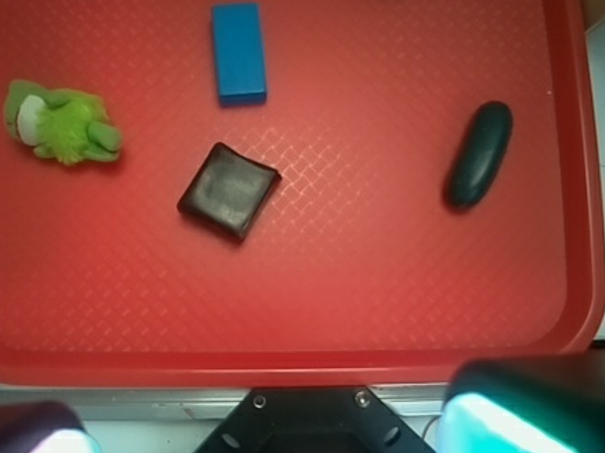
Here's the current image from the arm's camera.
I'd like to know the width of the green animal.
I'd estimate 0.039 metres.

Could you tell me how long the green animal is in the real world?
It's 0.066 metres long.

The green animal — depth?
It's about 0.248 metres away.

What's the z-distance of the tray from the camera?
The camera is 0.273 metres from the tray.

